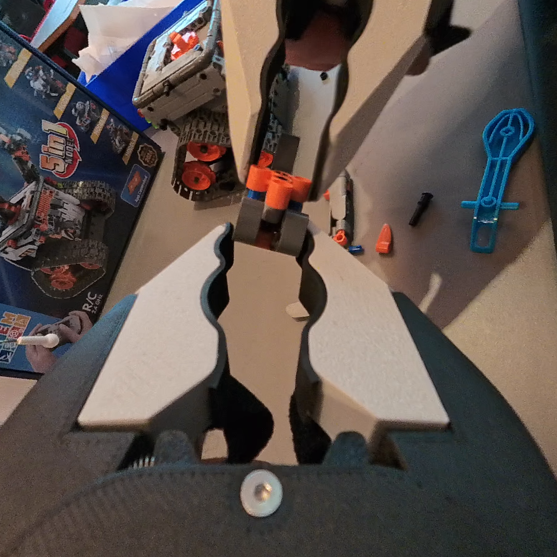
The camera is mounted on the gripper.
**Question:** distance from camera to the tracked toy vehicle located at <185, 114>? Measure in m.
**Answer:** About 0.295 meters from the camera.

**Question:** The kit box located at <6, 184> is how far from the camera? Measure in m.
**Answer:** It's about 0.319 meters away.

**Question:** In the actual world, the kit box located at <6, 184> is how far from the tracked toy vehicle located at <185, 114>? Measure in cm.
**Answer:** It comes to 19.5 centimeters.

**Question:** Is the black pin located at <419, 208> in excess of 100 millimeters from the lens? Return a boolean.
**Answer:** True

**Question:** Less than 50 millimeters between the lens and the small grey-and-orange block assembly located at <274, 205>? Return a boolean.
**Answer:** False

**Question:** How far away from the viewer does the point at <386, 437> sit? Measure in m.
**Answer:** 0.064 meters.

